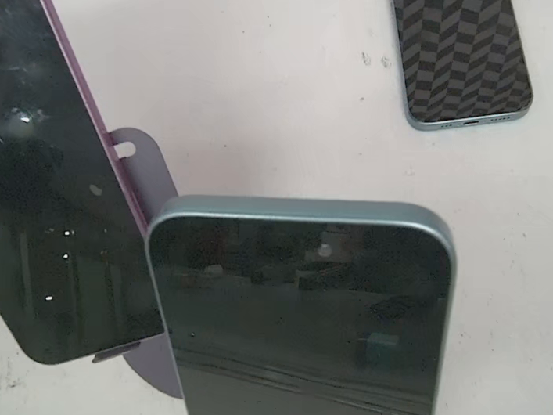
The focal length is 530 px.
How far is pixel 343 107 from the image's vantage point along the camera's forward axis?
331mm

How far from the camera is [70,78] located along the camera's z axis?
6.85 inches

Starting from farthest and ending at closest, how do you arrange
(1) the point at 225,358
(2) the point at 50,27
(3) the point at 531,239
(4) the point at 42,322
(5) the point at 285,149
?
(5) the point at 285,149 > (3) the point at 531,239 > (4) the point at 42,322 > (2) the point at 50,27 > (1) the point at 225,358

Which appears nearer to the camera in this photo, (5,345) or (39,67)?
(39,67)

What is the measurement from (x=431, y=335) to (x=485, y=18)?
0.27 m

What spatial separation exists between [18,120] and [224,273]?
0.342 ft

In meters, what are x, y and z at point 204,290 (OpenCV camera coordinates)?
(-0.017, 0.019, 0.123)

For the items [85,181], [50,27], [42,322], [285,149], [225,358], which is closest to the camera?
[225,358]

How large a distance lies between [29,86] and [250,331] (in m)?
0.11

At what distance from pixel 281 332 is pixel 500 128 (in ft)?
0.77

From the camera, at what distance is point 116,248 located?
200 millimetres

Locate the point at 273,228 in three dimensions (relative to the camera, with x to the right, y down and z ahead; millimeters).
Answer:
(-1, 5, 112)

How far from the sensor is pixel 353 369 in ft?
0.42

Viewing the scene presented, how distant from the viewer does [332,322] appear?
122 mm

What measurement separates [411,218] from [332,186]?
20.0 centimetres

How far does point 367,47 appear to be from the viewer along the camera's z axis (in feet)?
1.15

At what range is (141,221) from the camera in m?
0.20

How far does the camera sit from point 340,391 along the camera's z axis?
134mm

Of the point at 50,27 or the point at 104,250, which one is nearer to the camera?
the point at 50,27

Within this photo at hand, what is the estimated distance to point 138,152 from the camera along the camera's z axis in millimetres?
199

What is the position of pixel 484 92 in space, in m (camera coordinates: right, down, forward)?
(0.120, -0.061, 0.314)

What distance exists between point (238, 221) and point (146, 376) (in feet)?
0.63

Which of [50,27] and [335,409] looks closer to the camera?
[335,409]
